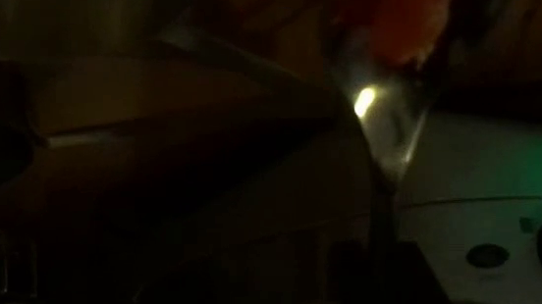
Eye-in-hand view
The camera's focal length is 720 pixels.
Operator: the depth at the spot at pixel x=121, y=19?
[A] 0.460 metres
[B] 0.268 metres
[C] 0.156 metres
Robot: C
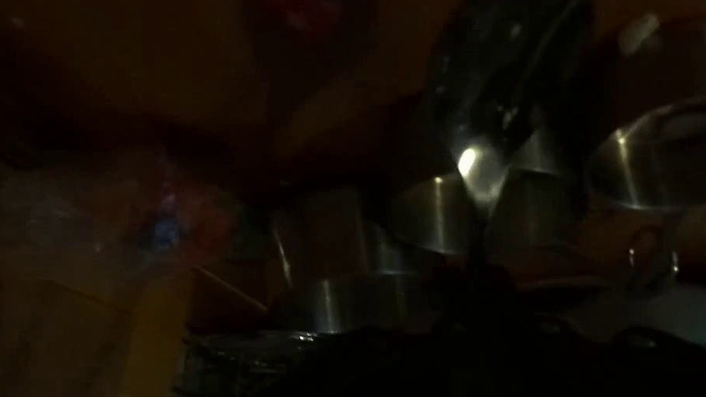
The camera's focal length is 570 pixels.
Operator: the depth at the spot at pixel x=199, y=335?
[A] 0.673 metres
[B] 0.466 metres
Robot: B
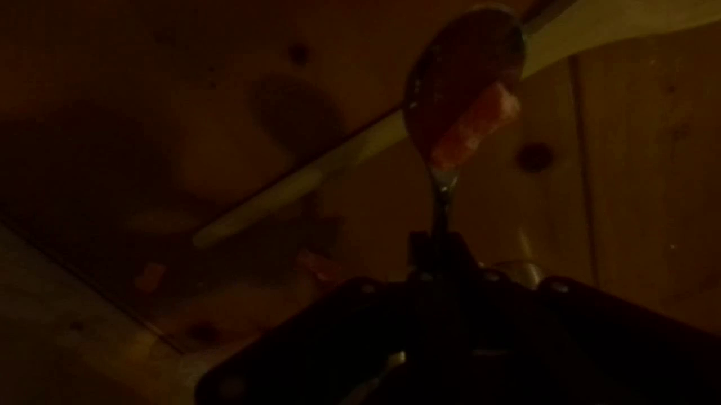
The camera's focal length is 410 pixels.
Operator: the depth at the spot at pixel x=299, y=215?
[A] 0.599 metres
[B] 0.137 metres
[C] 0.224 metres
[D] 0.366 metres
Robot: C
